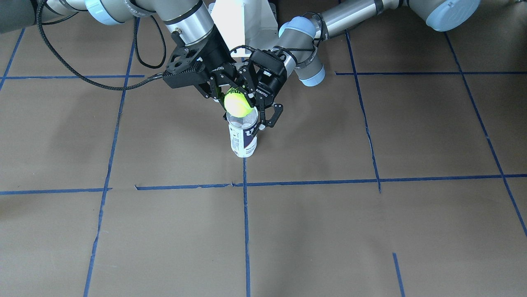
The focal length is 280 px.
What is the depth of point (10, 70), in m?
0.96
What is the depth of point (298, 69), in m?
0.79
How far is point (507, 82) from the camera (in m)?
1.03
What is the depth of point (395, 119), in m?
0.96
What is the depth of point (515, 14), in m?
1.19
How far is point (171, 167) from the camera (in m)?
0.84
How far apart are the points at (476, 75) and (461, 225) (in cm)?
58.8
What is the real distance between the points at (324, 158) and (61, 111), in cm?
84.6
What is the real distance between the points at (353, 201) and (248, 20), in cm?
67.8
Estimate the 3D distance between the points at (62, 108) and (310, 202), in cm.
83.7
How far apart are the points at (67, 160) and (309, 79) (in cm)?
75.1
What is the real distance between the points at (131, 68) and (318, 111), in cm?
65.8
